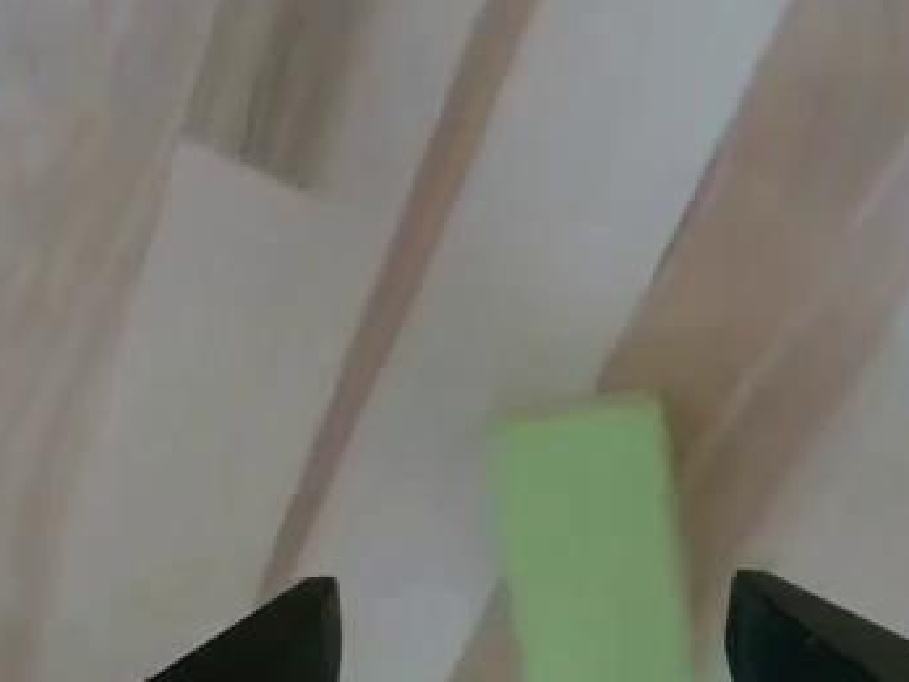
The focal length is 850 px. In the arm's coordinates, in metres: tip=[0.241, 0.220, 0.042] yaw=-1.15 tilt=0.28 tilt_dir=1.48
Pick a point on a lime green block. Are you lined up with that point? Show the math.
Lime green block: at (581, 463)
Going straight down, the gripper lands at: (561, 560)
Error right in the image: about 0.002 m
Error up in the image: about 0.015 m
Image right, in the arm's axes = (cos(yaw), sin(yaw)) = (cos(-1.15), sin(-1.15)) = (0.408, -0.913)
Image up, in the arm's axes = (-sin(yaw), cos(yaw)) = (0.913, 0.408)
Move = error right * image right + error up * image up = 0.002 * (0.408, -0.913) + 0.015 * (0.913, 0.408) = (0.015, 0.004) m
New position = tip + move = (0.241, 0.220) + (0.015, 0.004) = (0.256, 0.224) m
Distance to move = sqrt(0.015^2 + 0.004^2) = 0.016 m
Lined up (within 0.02 m)? 0.016 < 0.02, so yes
